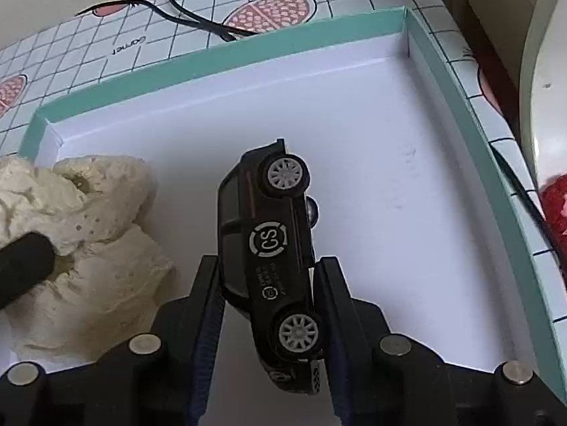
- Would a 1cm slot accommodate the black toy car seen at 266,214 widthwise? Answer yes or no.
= no
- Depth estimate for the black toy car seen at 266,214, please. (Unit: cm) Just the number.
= 11
